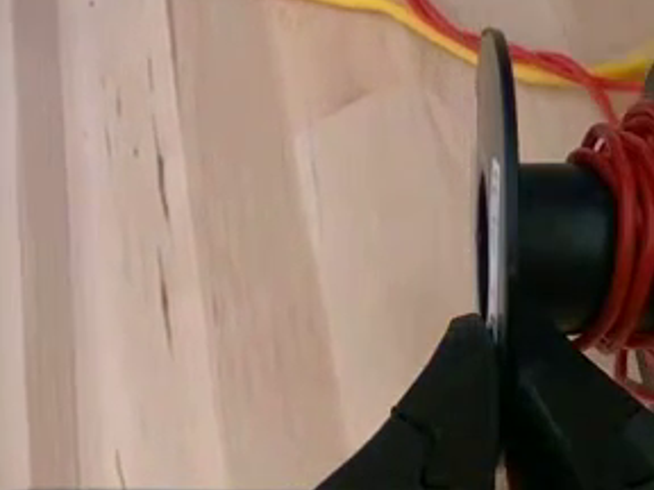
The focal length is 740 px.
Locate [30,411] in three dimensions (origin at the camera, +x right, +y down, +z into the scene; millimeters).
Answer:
(-101, 58, 273)

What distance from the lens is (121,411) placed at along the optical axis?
246 mm

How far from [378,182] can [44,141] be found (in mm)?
157

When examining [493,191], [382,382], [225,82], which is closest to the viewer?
[493,191]

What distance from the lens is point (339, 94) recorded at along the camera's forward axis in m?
0.21

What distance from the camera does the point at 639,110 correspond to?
11.0 centimetres

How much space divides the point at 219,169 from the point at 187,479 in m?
0.09

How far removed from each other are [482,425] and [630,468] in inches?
0.56

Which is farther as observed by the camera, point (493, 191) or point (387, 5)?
point (387, 5)

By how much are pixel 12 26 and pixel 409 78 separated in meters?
0.21

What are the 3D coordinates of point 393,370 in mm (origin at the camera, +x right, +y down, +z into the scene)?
(17, 32, 188)

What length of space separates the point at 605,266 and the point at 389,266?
0.09 metres

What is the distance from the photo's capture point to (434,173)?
190 millimetres

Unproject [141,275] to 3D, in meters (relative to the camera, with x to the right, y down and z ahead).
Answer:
(-0.059, 0.010, 0.251)

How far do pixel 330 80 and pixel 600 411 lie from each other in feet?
0.54

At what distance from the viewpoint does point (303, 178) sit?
0.22 metres

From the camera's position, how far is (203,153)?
244mm

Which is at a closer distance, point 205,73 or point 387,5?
point 387,5

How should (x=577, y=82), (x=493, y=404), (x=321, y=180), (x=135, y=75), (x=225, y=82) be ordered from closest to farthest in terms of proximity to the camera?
(x=493, y=404), (x=577, y=82), (x=321, y=180), (x=225, y=82), (x=135, y=75)

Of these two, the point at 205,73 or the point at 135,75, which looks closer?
the point at 205,73

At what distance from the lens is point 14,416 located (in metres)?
0.28

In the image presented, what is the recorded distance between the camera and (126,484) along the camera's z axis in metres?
0.24

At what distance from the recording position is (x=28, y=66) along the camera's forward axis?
31.5 centimetres
